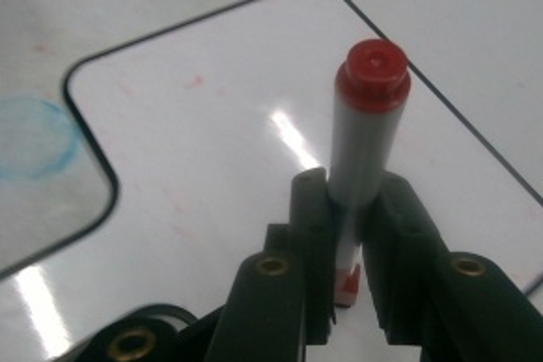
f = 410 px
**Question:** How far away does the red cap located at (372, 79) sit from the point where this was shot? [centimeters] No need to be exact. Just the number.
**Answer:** 7

